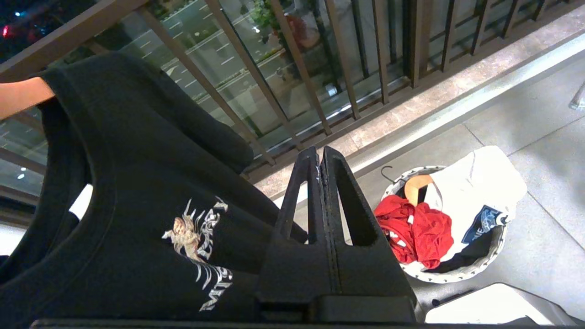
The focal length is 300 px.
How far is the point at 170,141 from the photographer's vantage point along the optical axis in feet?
1.31

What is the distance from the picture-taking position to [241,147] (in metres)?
0.56

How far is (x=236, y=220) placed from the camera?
478 millimetres

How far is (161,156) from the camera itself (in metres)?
0.38
